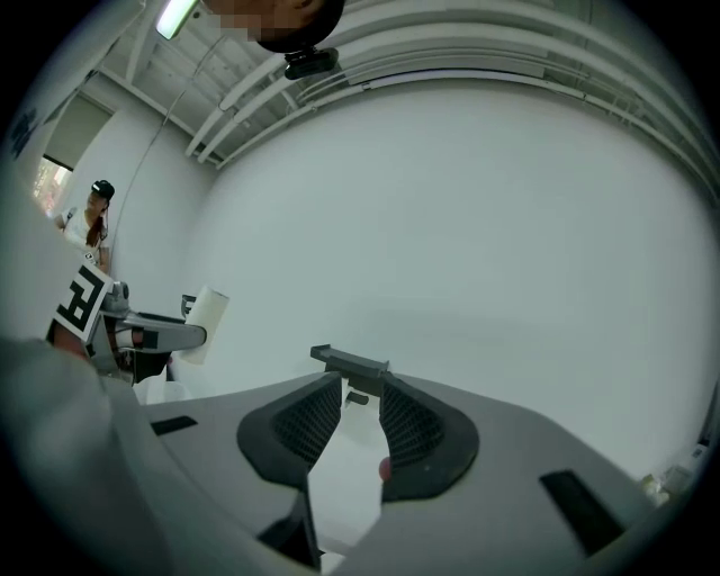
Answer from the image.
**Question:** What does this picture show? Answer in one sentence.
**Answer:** It shows a wide-angle view from a gripper with dark textured fingers in a white-walled room, with a second marked device and a person off to the left.

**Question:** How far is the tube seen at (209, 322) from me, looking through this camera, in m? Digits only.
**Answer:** 0.175

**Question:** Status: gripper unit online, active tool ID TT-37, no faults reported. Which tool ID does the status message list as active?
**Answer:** TT-37

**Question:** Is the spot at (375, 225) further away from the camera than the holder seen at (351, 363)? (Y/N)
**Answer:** Y.

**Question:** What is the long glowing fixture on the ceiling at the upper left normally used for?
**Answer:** Lighting the room

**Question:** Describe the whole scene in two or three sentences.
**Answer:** A fisheye view looks past a pair of dark, textured gripper fingers toward a large, plain white wall, with pipes running along the ceiling above. On the left, another device carrying a black-and-white square marker holds a pale cylindrical object. A person in a dark cap and white top stands in the background on the left, and part of another person's head shows at the top.

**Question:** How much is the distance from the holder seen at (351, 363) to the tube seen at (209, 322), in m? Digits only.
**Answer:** 0.257

